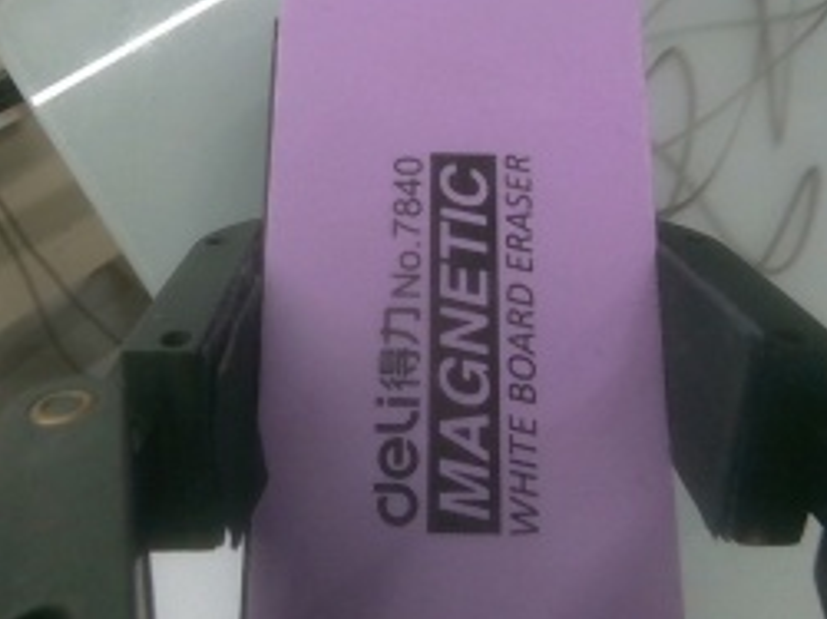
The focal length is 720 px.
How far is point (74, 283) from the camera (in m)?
1.37
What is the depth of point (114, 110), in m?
0.11
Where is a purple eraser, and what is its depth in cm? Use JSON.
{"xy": [464, 504], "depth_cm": 8.2}
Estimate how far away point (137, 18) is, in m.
0.12
